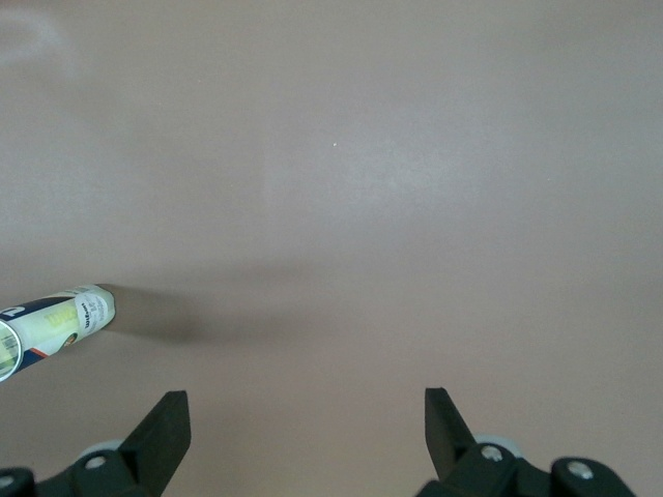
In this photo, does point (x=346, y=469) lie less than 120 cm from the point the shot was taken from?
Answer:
yes
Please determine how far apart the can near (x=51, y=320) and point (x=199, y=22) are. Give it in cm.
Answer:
46 cm
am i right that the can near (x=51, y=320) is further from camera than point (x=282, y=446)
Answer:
no
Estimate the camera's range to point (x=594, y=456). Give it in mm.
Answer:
667 mm
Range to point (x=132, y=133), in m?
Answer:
0.61 m
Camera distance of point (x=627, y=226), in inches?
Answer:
25 in
